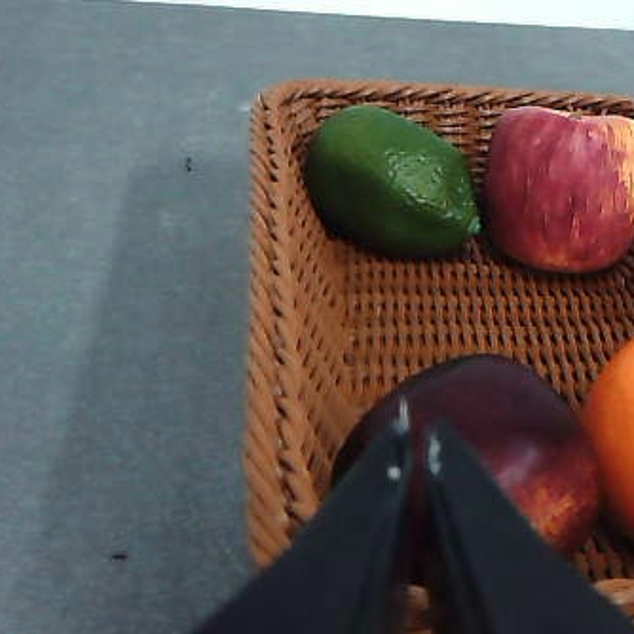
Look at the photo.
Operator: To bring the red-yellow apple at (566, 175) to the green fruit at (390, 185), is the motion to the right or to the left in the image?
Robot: left
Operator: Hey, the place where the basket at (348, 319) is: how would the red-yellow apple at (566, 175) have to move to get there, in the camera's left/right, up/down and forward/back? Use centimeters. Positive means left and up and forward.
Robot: (8.6, -5.7, -0.5)
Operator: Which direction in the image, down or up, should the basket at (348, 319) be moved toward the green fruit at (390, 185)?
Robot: up
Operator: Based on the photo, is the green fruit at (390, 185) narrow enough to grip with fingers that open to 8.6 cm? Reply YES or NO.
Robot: YES.
